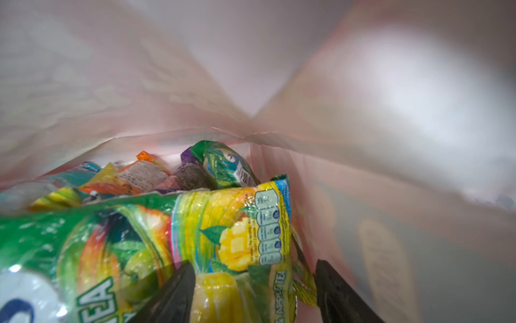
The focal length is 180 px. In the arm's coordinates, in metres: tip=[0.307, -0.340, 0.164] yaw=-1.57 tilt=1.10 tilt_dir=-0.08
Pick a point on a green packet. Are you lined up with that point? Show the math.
Green packet: at (86, 260)
Spot straight below the gripper: (253, 274)
Gap right in the image ≈ -0.068 m
Gap up in the image ≈ 0.002 m
Image right, in the arm's axes = (cos(yaw), sin(yaw)) = (cos(-1.57), sin(-1.57)) = (0.001, -1.000)
Image up, in the arm's axes = (-sin(yaw), cos(yaw)) = (1.000, 0.001)
Move = gap right × image right + gap up × image up = -0.068 × (0.001, -1.000) + 0.002 × (1.000, 0.001) = (0.002, 0.068) m
Target = tip + move = (0.307, -0.340) + (0.002, 0.068) = (0.309, -0.272) m
Distance to move = √(0.002² + 0.068²) = 0.068 m
Lined up (within 0.02 m)? 0.068 ≥ 0.02, so no
